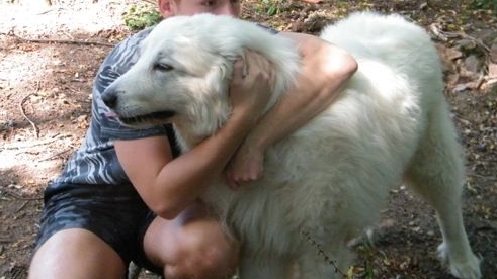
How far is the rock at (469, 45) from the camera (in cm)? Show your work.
Edges: (455, 46), (483, 48)
Real size ≈ 22.5 cm
Size in pixels = √((483 − 455)² + (48 − 46)²) = 28 px
Focal length ≈ 640 px
Distance = focal length × real size / size in pixels = 640 × 22.5 / 28 = 514.3 cm
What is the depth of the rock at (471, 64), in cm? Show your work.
Edges: (460, 66), (481, 66)
Real size ≈ 16.3 cm
Size in pixels = 481 − 460 = 21 px
Distance = focal length × real size / size in pixels = 640 × 16.3 / 21 = 496.8 cm
